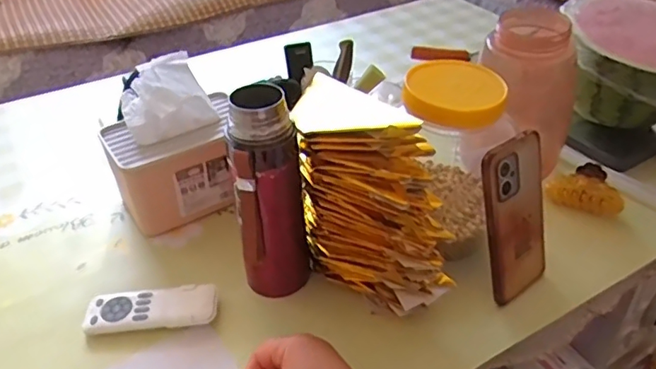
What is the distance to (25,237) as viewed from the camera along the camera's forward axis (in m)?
0.64

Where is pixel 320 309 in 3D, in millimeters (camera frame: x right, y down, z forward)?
(-8, 126, 544)

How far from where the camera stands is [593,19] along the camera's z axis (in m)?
0.70

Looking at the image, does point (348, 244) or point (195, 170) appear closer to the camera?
point (348, 244)

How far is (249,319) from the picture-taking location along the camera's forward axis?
1.786ft

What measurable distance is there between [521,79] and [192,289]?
435mm

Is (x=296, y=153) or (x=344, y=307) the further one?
(x=344, y=307)

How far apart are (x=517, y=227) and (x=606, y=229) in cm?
17.6

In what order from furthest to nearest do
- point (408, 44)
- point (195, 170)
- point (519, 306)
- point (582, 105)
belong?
point (408, 44)
point (582, 105)
point (195, 170)
point (519, 306)

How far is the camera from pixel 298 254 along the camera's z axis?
0.55 meters

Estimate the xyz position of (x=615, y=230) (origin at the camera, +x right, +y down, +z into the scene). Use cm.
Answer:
(32.9, 5.2, 61.6)

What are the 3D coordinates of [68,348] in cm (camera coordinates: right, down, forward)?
(-24.8, 15.7, 51.4)

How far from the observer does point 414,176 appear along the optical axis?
0.45 metres

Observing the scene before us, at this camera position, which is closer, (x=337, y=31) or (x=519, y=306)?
(x=519, y=306)

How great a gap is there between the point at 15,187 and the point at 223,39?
859 mm

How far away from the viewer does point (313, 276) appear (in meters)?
0.57

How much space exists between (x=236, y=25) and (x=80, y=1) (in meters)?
0.43

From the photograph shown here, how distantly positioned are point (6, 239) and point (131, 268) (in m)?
0.17

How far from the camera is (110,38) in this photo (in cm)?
132.4

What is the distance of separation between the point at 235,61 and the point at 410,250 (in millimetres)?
879

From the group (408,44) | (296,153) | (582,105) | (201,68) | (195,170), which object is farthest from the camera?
(201,68)

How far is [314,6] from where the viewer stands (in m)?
1.53

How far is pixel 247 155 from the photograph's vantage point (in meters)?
0.44
